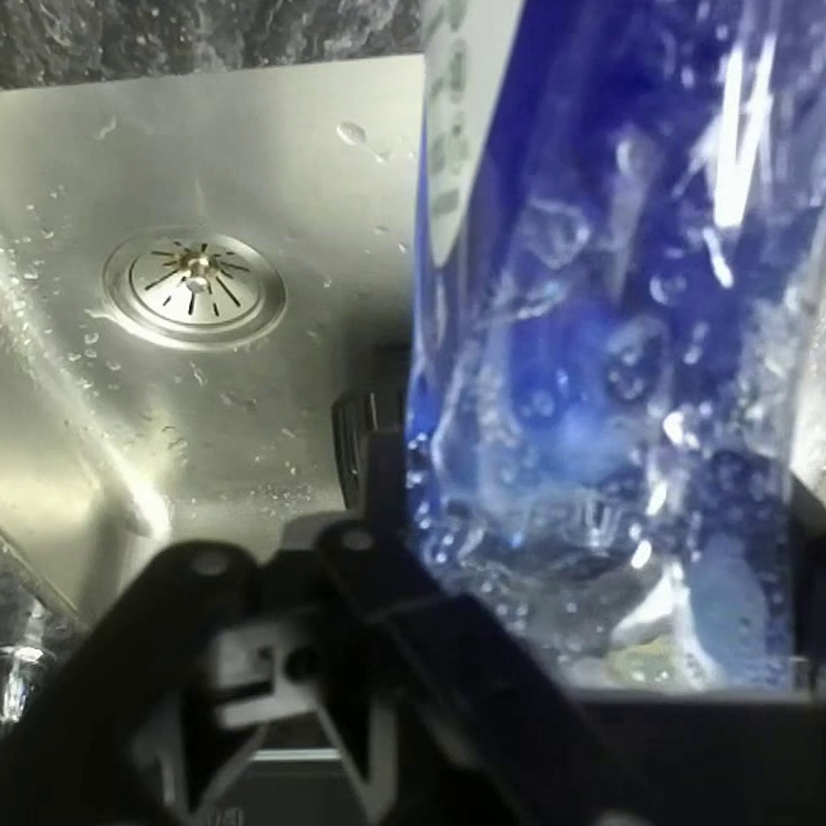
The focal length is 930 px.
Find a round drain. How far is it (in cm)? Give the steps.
Pixel: (198, 290)
Opposite edges: (107, 289), (284, 289)
Span in the image = 284 − 107 = 177 px
Actual span ≈ 11.1 cm
Depth = focal length × actual span / span in the image = 930 × 11.1 / 177 = 58.3 cm
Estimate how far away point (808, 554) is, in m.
0.134
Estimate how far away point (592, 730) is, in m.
0.080
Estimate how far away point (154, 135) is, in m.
0.486
